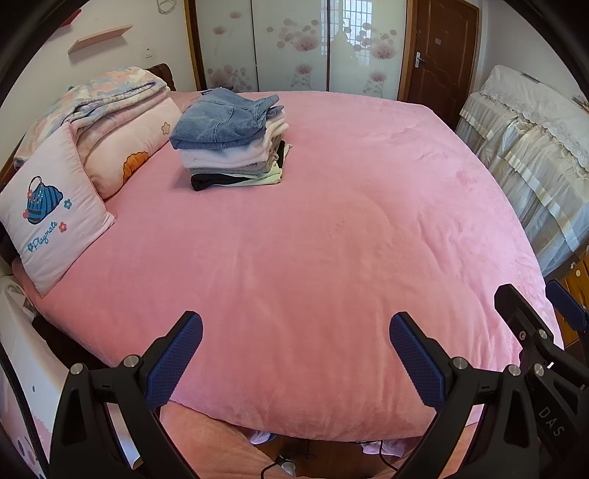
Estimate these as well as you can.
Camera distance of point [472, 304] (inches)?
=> 13.9 in
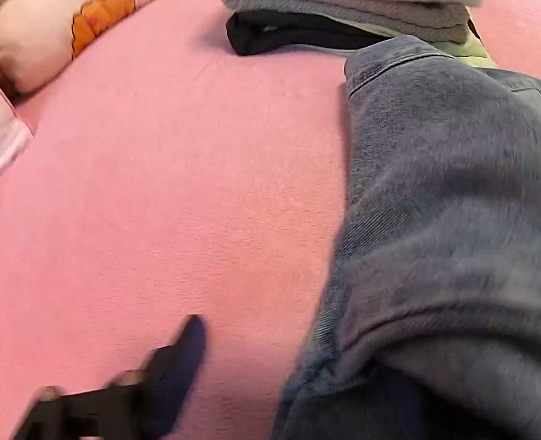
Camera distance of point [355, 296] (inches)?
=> 3.9 in
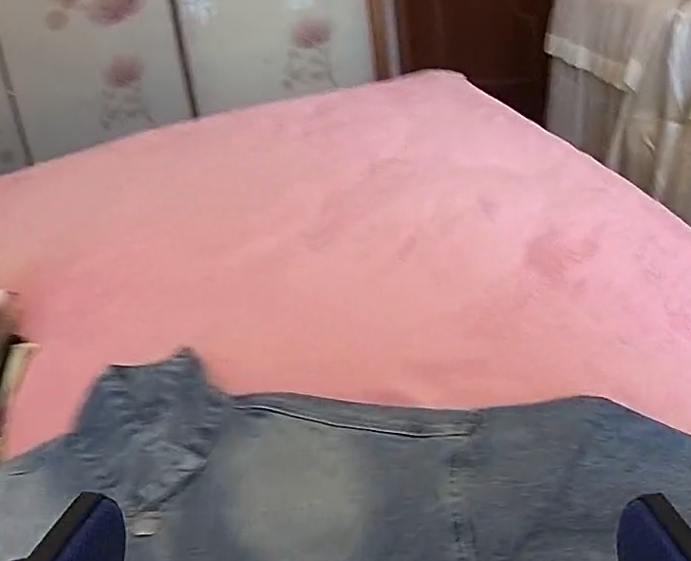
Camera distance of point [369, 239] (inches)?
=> 29.9 in
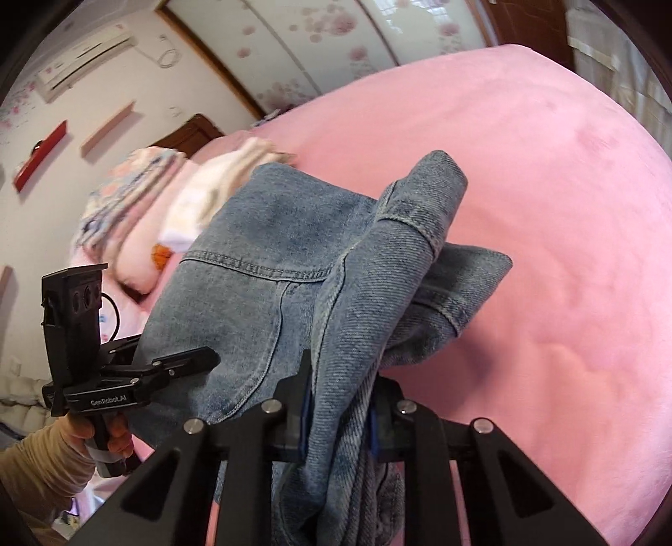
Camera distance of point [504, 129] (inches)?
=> 12.7 in
